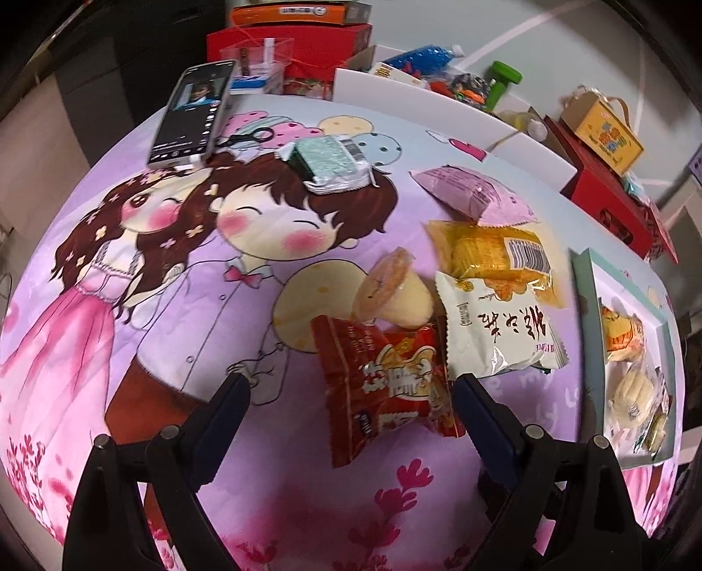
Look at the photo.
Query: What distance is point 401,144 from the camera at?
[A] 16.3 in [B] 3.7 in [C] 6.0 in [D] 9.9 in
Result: D
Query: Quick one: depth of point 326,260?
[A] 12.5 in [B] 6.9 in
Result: B
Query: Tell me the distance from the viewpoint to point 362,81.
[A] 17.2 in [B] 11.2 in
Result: B
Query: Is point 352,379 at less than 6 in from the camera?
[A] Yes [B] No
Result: A
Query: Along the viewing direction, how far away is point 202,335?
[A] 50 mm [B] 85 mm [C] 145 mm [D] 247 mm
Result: C
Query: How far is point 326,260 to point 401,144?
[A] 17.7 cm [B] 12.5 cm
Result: A
